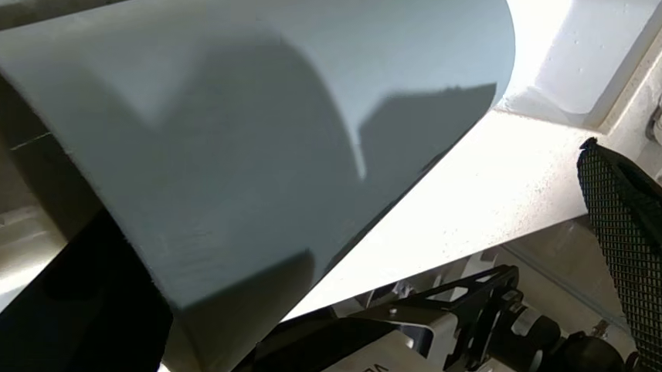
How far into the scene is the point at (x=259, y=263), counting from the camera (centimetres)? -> ~8.1 cm
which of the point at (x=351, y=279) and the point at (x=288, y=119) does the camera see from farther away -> the point at (x=351, y=279)
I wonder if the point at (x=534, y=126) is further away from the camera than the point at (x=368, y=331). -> no
